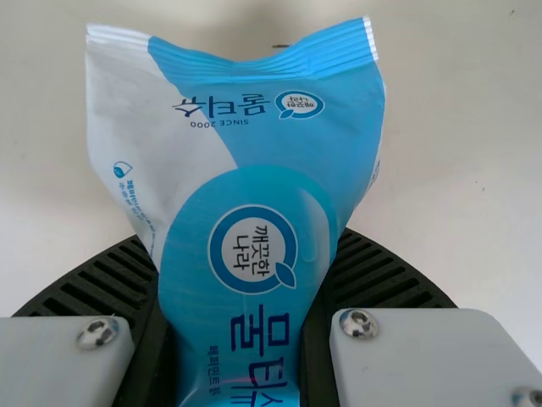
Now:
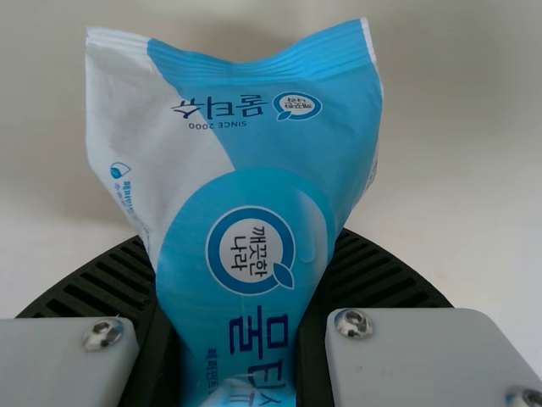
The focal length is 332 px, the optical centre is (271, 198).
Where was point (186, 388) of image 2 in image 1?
moved
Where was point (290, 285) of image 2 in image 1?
moved
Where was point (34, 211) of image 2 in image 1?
[398, 95]
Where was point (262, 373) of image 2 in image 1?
moved
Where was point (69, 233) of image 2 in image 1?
[425, 112]
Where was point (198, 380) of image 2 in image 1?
moved
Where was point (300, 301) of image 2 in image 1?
moved
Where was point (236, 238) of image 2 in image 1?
moved
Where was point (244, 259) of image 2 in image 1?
moved
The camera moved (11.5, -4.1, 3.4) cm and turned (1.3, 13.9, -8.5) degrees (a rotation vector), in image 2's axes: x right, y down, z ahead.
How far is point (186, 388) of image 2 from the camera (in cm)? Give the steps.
Match in image 1: it moved, so can't triangulate
Depth by eye ≈ 7.8 cm
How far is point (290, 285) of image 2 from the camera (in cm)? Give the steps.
Match in image 1: it moved, so can't triangulate
Depth by eye ≈ 7.7 cm
